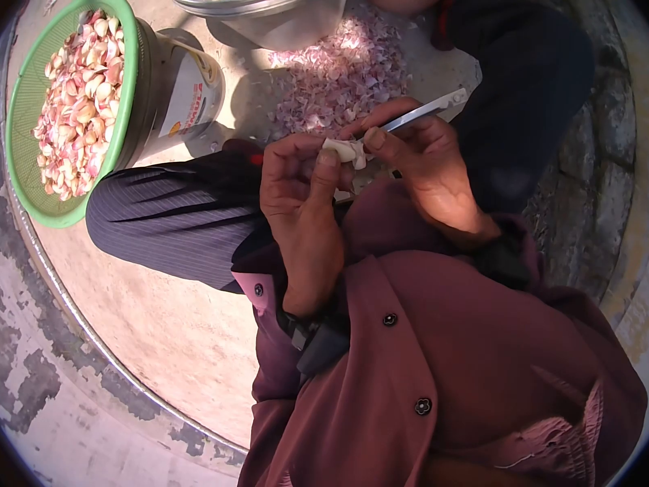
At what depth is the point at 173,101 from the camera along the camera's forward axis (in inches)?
12.62

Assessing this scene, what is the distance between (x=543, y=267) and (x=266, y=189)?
341 millimetres

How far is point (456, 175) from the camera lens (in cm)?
18.1

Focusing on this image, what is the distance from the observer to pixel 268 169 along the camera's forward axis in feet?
0.634

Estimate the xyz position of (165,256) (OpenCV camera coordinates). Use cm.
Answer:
(-18.0, 1.6, 24.0)

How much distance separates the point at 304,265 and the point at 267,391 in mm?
195

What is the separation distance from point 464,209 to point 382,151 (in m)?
0.086

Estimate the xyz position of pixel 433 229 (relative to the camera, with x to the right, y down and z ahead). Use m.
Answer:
(0.112, -0.014, 0.239)

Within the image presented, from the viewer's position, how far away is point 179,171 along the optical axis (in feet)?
0.900

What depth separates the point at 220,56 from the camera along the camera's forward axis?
18.80 inches

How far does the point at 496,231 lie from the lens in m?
0.205

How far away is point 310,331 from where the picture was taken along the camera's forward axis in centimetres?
21.7

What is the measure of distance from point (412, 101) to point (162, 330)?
1.334 meters

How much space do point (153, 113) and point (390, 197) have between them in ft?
1.200

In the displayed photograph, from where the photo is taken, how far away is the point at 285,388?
26.1 cm

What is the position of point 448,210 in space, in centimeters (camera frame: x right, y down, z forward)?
(10.4, -2.7, 19.0)

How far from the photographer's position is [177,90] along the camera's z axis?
0.318 meters
